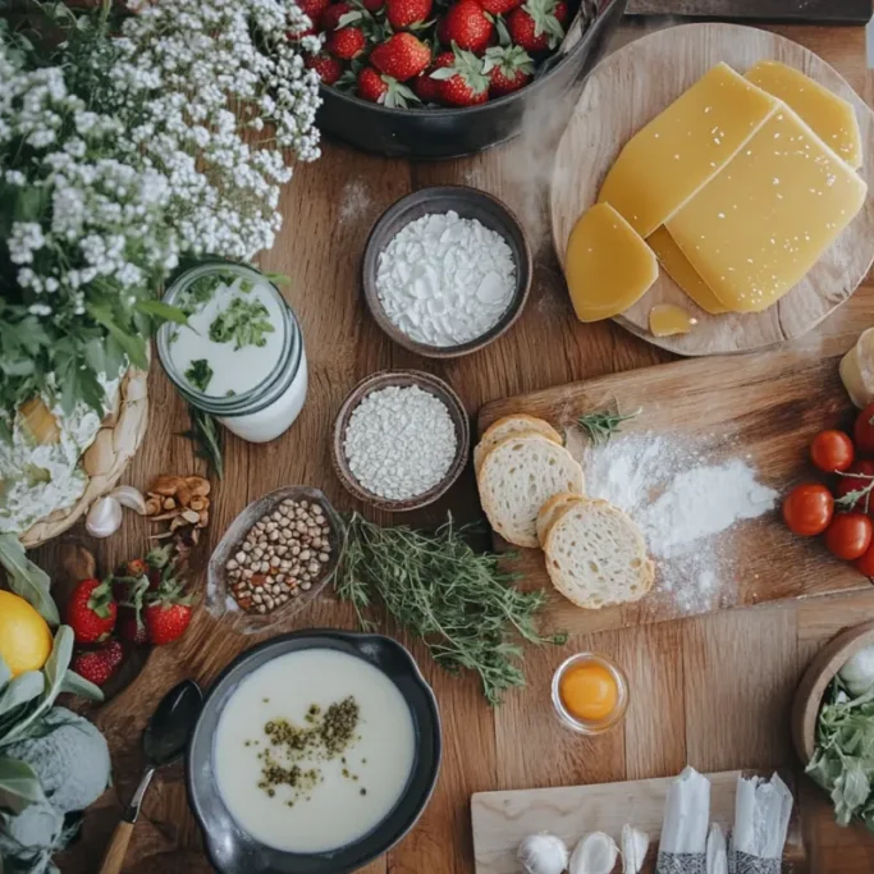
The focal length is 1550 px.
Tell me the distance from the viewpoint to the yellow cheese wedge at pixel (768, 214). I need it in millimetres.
952 mm

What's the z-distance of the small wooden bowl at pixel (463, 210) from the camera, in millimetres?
965 mm

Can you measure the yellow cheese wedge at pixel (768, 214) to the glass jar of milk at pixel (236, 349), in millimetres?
335 mm

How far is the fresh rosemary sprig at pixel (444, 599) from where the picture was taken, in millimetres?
936 mm

